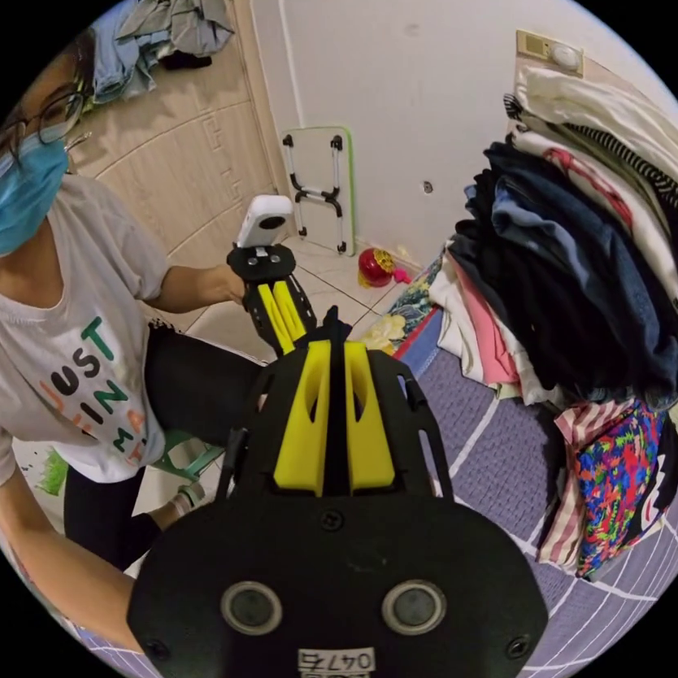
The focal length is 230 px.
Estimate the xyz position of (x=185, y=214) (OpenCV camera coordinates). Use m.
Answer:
(-0.922, -0.748, 1.079)

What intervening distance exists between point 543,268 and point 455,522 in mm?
369

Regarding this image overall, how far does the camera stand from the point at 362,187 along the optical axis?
1.15 m

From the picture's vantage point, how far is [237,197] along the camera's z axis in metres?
1.28

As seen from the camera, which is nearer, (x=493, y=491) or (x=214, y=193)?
(x=493, y=491)

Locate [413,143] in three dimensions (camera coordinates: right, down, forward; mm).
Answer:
(327, -890, 783)

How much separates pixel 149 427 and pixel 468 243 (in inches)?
32.70

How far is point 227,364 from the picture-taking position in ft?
1.55

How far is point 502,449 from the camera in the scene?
0.985 feet

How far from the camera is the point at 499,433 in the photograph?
315mm

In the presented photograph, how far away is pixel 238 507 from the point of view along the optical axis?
0.04m

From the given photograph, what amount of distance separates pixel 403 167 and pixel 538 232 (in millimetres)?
953

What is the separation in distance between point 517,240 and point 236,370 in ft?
1.89

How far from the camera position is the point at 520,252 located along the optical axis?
27.3 cm

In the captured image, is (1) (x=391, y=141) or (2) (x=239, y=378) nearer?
(2) (x=239, y=378)

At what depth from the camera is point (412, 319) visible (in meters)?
0.46

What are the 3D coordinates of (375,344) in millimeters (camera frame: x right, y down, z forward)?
(74, 10, 465)

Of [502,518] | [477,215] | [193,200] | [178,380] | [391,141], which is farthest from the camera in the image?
[193,200]

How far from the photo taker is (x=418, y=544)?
0.123 feet

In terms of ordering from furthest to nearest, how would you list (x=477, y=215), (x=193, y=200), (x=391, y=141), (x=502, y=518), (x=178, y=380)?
1. (x=193, y=200)
2. (x=391, y=141)
3. (x=178, y=380)
4. (x=477, y=215)
5. (x=502, y=518)

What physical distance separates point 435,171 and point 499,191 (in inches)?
29.97

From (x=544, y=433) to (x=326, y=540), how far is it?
47.4cm

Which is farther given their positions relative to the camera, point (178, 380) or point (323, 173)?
point (323, 173)
